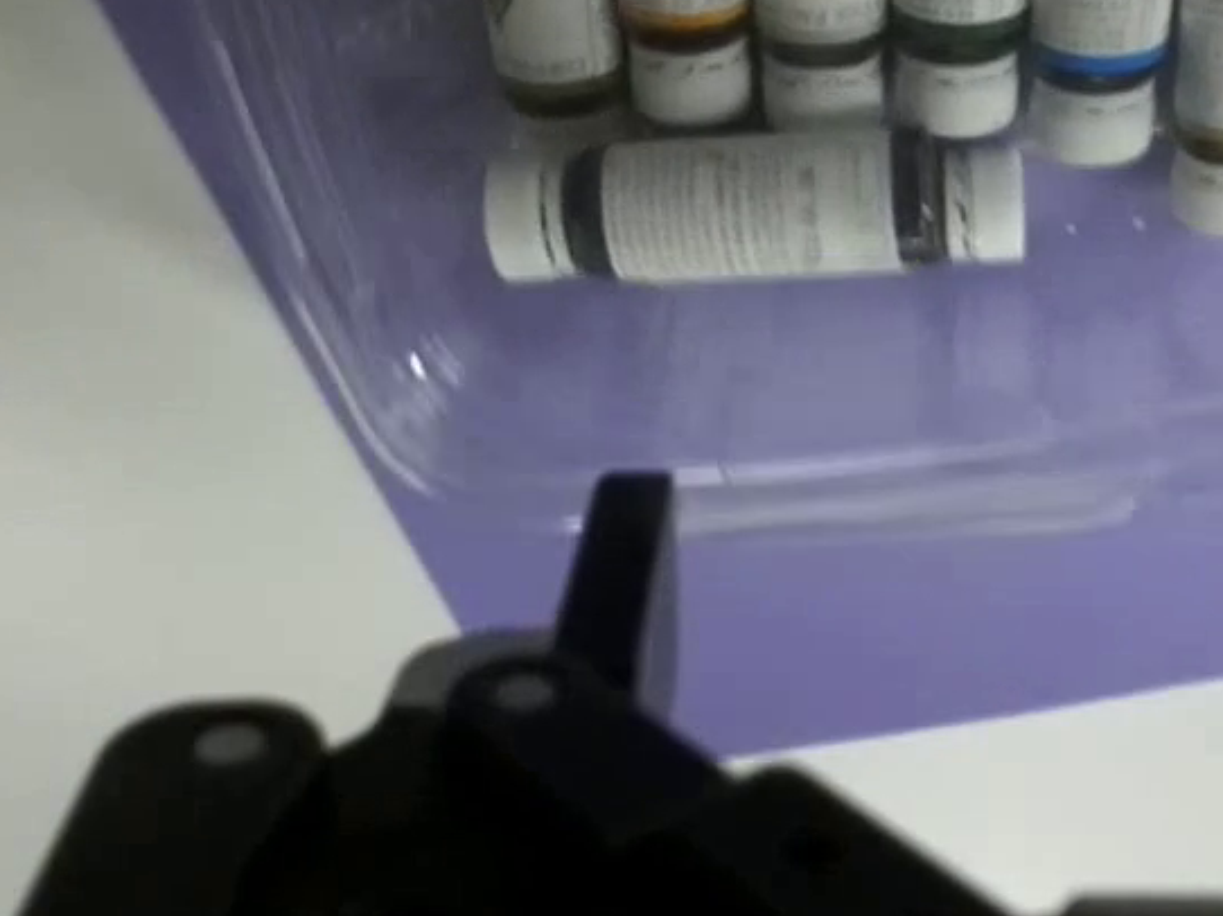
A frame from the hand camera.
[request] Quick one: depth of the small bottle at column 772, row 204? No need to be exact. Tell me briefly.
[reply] Roughly 29cm.
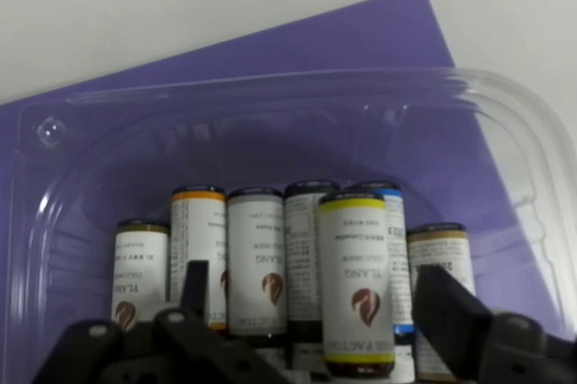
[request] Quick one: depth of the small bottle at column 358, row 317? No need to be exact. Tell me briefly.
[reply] Roughly 16cm.
